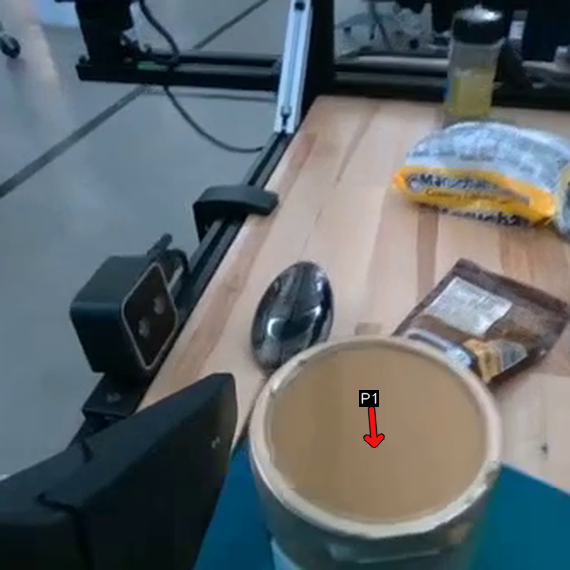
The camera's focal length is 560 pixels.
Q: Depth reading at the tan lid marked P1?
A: 13.2 centimetres
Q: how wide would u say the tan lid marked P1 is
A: 5.5 centimetres
